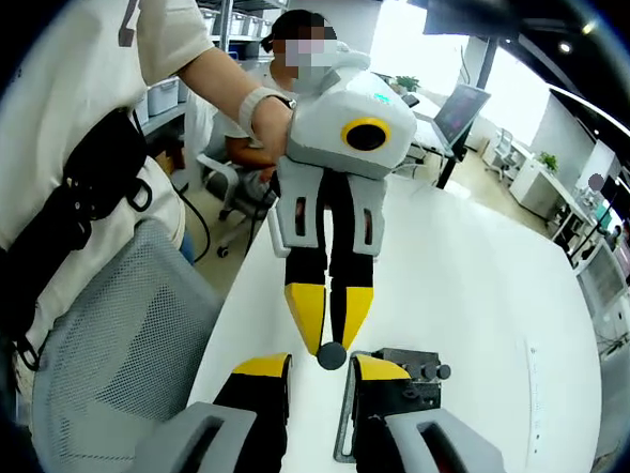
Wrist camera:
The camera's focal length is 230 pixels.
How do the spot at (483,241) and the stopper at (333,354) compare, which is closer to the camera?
The stopper at (333,354)

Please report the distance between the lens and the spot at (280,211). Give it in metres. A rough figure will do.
Approx. 0.14 m

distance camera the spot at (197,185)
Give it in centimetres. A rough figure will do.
Approx. 103 cm

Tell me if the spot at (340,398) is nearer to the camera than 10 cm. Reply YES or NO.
NO

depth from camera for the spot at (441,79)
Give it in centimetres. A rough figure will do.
Approx. 287 cm

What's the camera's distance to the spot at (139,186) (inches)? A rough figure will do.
Approx. 7 in

